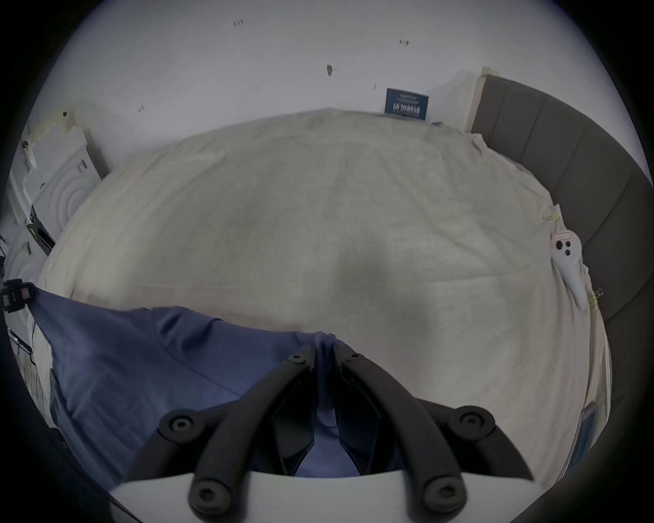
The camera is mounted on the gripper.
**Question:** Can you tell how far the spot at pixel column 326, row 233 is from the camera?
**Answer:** 20.4 cm

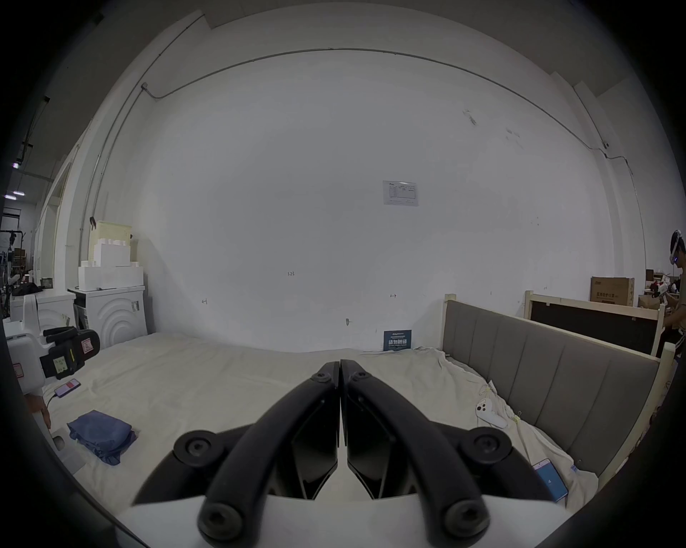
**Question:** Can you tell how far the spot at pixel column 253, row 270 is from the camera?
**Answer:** 116.9 cm

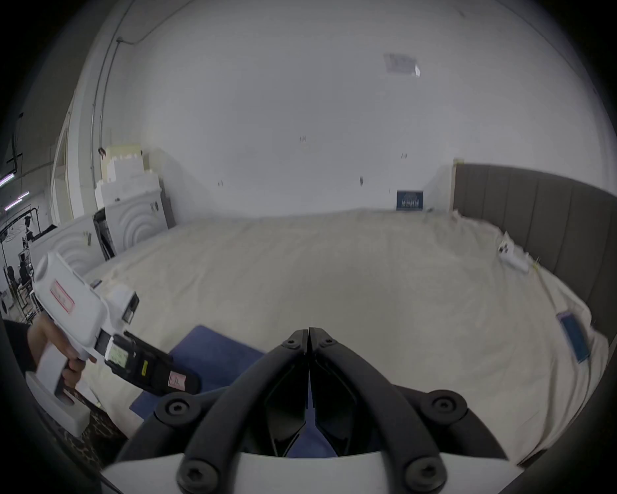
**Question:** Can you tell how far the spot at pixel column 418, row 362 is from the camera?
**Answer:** 20.8 cm

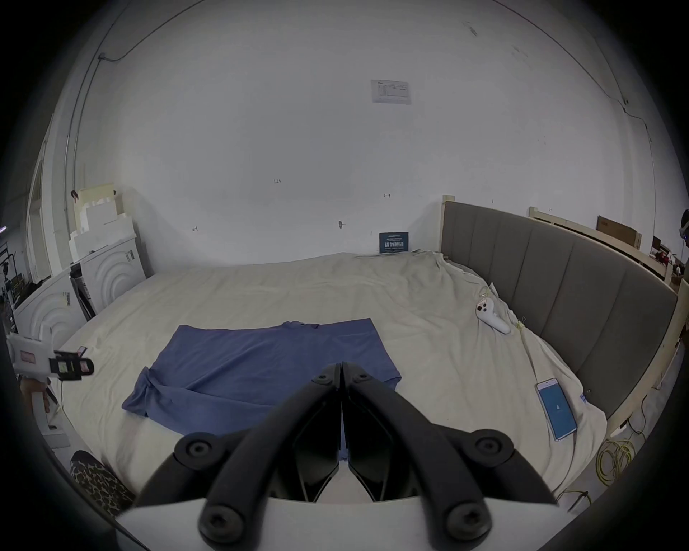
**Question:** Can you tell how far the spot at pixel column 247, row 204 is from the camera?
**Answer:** 106.4 cm

